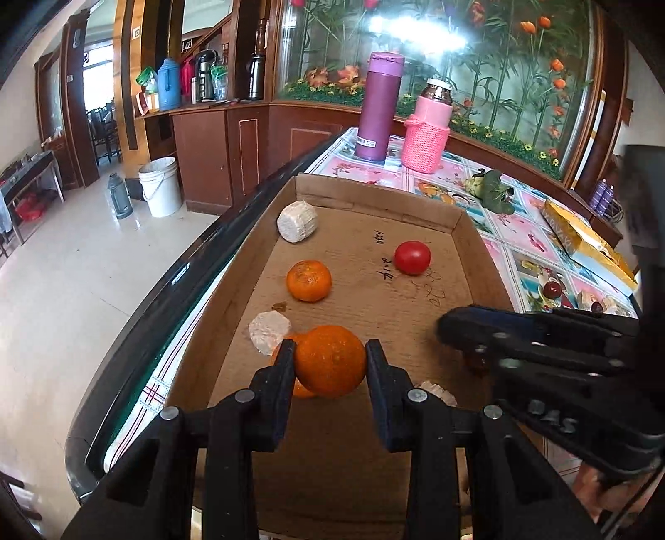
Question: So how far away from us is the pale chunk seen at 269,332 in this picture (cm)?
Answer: 15.1

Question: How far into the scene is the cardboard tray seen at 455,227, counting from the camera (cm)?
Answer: 28.1

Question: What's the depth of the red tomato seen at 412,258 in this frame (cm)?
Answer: 21.1

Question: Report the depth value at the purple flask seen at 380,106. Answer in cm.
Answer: 37.6

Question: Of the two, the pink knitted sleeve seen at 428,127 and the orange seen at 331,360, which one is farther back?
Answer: pink knitted sleeve

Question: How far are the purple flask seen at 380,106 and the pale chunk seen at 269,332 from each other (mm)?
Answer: 429

